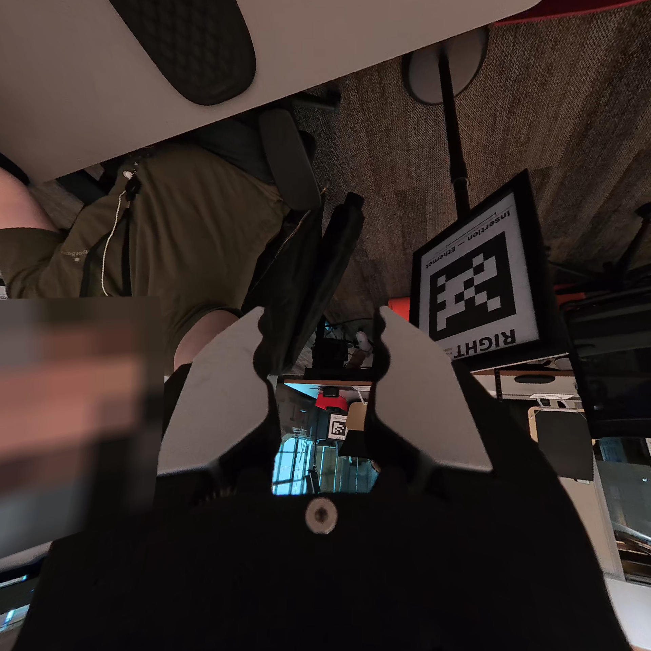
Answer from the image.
which nearer the spot at pixel [481, 120] vs the spot at pixel [187, 158]: spot at pixel [187, 158]
the spot at pixel [378, 279] depth estimate (cm): 201.3
which farther the spot at pixel [362, 97] vs the spot at pixel [627, 446]: spot at pixel [627, 446]
the spot at pixel [451, 242] camera distance (cm): 52.9
depth of the spot at pixel [109, 86] (cm): 38.2
Euclidean the spot at pixel [187, 158]–the spot at pixel [109, 86] (cm): 17.0
